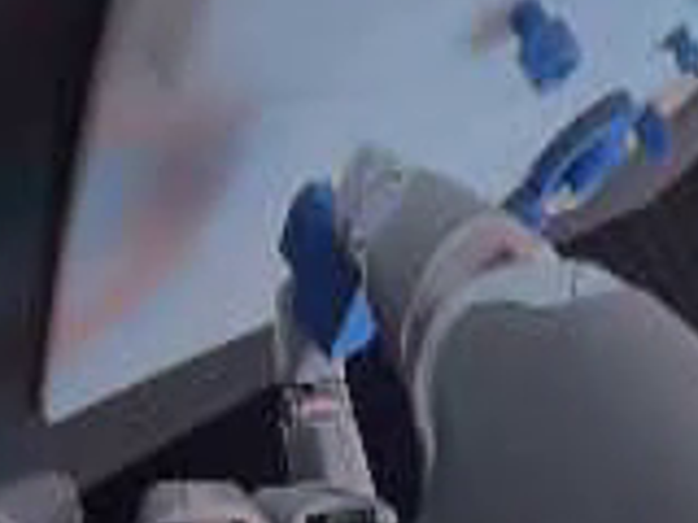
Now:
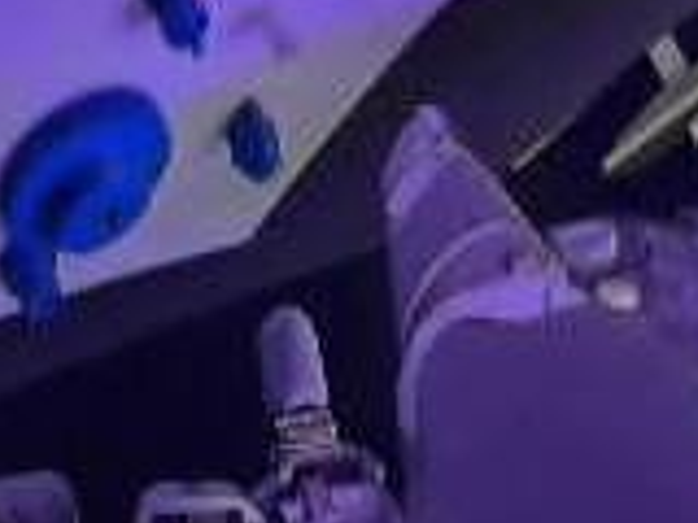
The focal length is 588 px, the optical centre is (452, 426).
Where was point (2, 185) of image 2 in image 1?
[547, 142]
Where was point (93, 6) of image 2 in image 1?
[651, 42]
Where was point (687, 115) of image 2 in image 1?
out of view
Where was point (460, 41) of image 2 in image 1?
out of view
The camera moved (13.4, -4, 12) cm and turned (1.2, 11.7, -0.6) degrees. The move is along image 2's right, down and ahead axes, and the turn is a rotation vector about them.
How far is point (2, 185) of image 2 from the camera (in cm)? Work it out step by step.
Same point in image 1: (547, 142)
Lens distortion: too large to triangulate
Estimated depth: about 14.8 cm
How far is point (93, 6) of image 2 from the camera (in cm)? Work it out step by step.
Same point in image 1: (651, 42)
Lens distortion: too large to triangulate
Estimated depth: about 12.3 cm
